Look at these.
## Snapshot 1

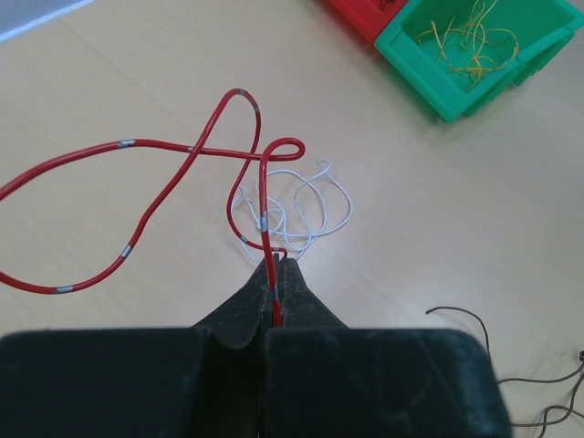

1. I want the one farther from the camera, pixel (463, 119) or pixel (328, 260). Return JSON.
{"result": "pixel (463, 119)"}
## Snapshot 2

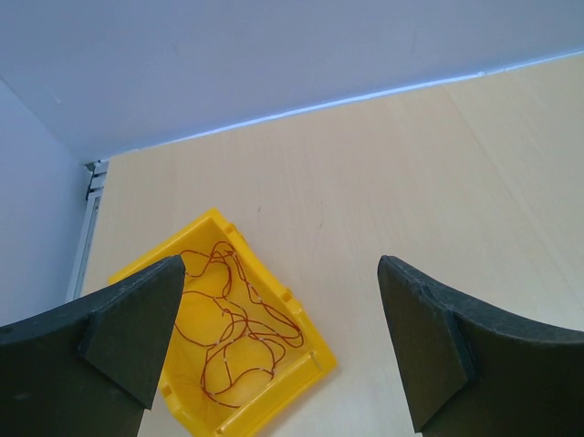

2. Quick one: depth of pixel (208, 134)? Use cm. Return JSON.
{"result_cm": 52.9}
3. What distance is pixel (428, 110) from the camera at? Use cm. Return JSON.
{"result_cm": 48.5}
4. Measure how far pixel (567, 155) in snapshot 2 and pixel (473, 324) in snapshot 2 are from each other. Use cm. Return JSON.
{"result_cm": 44.7}
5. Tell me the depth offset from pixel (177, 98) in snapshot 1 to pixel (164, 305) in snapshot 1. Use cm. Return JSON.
{"result_cm": -7.6}
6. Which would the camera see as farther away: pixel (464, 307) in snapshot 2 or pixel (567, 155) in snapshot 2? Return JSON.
{"result": "pixel (567, 155) in snapshot 2"}
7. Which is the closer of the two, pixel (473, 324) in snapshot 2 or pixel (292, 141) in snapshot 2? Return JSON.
{"result": "pixel (473, 324) in snapshot 2"}
